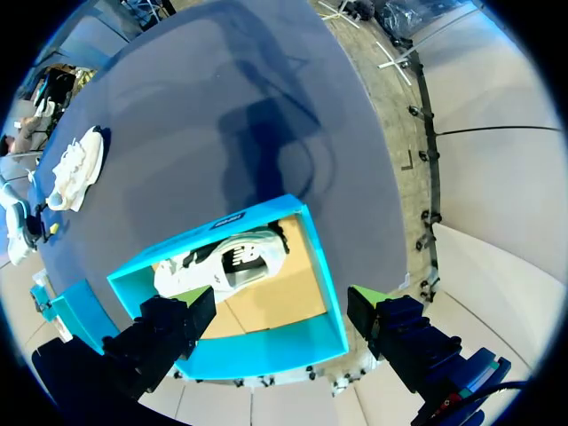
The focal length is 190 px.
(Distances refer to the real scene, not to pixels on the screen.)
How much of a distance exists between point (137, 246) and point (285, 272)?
0.360 m

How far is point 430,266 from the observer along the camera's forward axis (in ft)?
4.422

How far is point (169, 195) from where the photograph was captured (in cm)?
33.3

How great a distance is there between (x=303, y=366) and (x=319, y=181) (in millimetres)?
363

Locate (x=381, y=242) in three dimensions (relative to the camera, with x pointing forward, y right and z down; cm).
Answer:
(38.6, 22.5, 5.8)

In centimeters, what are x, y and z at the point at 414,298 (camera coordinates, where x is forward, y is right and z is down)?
(142.8, 134.4, 82.6)

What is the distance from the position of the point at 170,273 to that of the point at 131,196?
21.0 centimetres

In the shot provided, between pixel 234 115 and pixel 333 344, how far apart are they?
1.602 ft

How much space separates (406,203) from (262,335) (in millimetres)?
1313

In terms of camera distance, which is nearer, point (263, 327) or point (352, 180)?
point (352, 180)

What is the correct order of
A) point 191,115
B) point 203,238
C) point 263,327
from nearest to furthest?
point 203,238 < point 191,115 < point 263,327

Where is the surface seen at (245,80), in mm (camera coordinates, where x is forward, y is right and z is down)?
(296, -74, -273)

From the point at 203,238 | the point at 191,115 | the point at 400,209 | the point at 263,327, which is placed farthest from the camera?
the point at 263,327

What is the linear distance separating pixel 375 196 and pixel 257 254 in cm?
26.7

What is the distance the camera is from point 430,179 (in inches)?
45.59

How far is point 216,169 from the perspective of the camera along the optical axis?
330mm

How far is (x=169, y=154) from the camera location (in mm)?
316

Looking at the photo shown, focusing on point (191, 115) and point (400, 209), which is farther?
point (400, 209)

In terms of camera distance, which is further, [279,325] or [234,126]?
[279,325]

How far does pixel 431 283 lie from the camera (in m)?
1.369

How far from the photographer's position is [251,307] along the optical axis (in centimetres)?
39.1

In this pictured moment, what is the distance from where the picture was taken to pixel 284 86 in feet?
0.999

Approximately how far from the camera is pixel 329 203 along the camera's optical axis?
0.358m
